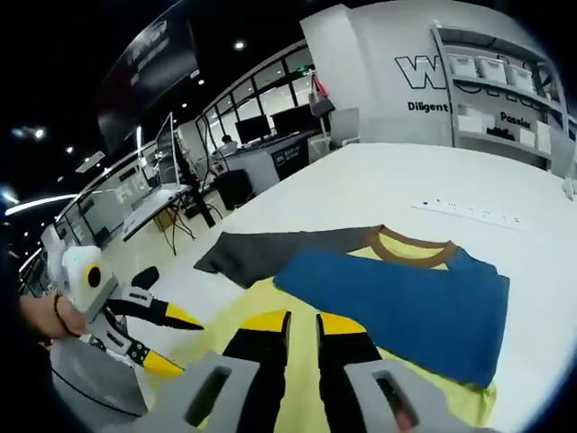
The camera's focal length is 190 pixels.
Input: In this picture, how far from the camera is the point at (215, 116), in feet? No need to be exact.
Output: Approximately 16 feet
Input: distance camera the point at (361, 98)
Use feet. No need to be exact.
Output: Approximately 6 feet
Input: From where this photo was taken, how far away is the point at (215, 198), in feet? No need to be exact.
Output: Approximately 12 feet
